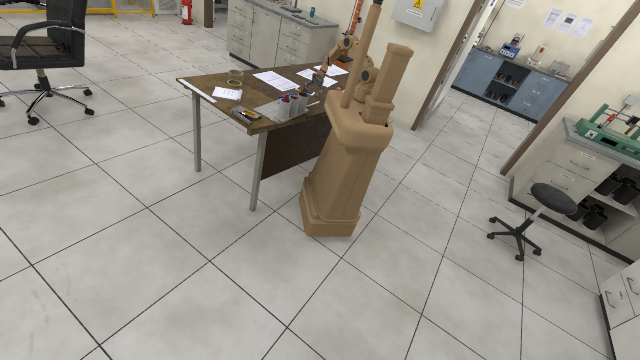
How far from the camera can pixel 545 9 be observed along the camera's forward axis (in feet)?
17.131

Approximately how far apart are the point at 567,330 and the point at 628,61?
2.430 meters

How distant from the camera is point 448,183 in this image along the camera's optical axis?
3.071 metres

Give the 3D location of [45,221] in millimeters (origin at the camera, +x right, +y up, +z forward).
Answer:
(-1585, -240, 1660)

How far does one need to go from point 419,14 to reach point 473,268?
2.683m

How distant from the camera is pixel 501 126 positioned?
494.3 centimetres

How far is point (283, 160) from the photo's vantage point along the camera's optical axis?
2.063 metres

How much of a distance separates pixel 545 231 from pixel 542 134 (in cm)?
107.8

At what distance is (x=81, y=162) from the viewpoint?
2.062m

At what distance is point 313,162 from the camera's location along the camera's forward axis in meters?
2.762

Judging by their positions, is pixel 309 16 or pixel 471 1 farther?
pixel 309 16

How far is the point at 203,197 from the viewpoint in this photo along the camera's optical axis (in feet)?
6.853

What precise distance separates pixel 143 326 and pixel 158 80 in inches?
110.25

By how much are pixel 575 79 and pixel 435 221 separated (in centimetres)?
202.4

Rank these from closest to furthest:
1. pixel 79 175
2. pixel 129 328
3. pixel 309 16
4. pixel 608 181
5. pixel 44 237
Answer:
1. pixel 129 328
2. pixel 44 237
3. pixel 79 175
4. pixel 608 181
5. pixel 309 16

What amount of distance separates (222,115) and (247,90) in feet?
4.104

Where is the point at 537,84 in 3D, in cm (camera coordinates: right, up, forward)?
(395.8, 173.8, 523.1)

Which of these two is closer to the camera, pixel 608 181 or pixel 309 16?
pixel 608 181

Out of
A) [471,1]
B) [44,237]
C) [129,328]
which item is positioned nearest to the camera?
[129,328]

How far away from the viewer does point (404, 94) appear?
376.8cm

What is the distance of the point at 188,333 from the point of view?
140.1cm

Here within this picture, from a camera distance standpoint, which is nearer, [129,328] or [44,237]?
[129,328]

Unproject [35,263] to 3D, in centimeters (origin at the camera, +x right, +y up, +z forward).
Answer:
(-146.0, -42.9, 147.6)
